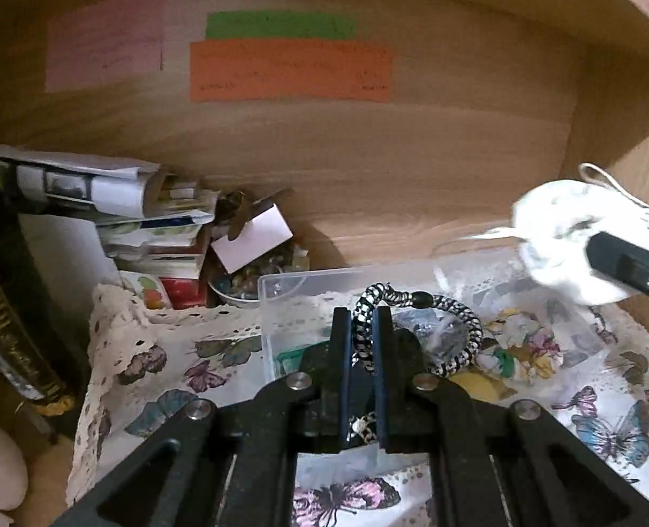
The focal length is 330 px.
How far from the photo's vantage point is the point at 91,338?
231 millimetres

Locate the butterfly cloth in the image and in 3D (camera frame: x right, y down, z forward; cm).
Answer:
(620, 401), at (27.6, 14.5, 19.8)

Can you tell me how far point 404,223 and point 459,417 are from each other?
0.367 m

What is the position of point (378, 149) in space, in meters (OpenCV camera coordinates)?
(0.060, -0.128, 0.349)

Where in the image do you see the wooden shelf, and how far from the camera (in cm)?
(416, 167), 37.1 cm

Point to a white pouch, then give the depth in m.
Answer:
[561, 236], 0.125 m

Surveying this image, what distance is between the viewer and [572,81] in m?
0.323

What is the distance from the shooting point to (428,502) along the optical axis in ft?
0.575

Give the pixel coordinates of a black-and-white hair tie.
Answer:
(425, 330)

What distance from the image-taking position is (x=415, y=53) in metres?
0.288

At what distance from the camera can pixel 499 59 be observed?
0.983 ft

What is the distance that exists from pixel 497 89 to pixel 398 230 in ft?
0.746

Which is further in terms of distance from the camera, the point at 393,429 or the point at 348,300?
the point at 348,300

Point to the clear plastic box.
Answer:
(283, 295)

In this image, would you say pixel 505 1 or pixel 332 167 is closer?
pixel 505 1

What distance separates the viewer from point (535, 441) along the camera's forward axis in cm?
5.3

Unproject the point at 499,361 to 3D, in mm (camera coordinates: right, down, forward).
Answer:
(132, 79, 220)

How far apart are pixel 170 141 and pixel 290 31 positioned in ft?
0.531

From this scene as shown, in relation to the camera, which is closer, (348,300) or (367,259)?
(348,300)

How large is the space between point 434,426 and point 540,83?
1.512 ft

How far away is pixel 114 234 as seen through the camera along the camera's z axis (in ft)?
0.692

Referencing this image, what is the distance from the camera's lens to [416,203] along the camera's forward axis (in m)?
0.401
